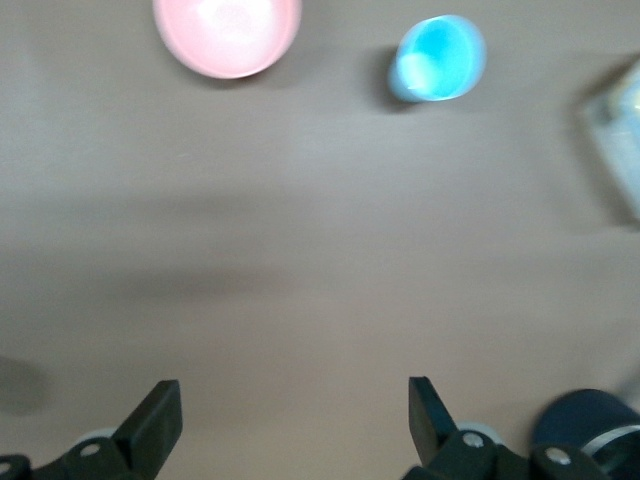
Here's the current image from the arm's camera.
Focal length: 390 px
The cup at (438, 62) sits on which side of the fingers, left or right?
Right
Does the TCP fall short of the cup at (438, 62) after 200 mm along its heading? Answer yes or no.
Yes
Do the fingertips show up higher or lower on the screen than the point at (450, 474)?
Higher
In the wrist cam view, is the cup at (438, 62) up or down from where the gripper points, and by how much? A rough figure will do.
229 mm up
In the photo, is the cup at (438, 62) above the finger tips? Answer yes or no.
Yes
